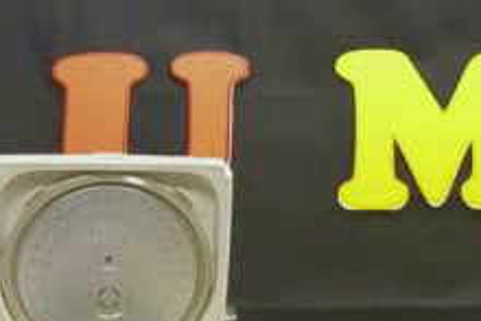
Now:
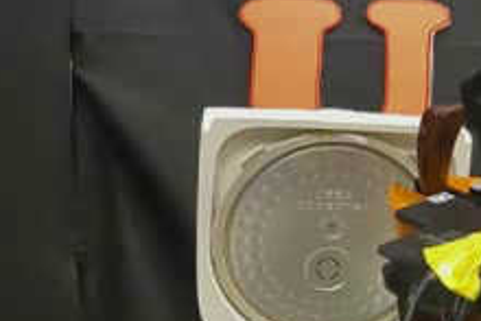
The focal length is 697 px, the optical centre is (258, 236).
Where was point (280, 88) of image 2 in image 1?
[89, 140]
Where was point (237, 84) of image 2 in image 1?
[49, 138]
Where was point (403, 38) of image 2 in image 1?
[205, 89]
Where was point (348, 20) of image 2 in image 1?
[154, 74]
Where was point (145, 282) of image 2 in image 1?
out of view
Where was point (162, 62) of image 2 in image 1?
out of view
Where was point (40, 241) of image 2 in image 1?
out of view
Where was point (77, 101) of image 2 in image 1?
out of view
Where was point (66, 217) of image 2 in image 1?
out of view
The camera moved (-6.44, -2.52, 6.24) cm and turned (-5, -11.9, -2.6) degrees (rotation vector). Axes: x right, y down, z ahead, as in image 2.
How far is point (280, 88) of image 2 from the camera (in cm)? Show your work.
Match in image 1: (89, 140)
Lens distortion: too large to triangulate
Estimated depth ≈ 99.8 cm
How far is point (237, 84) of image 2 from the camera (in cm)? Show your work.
Match in image 1: (49, 138)
Lens distortion: too large to triangulate
Estimated depth ≈ 100.4 cm
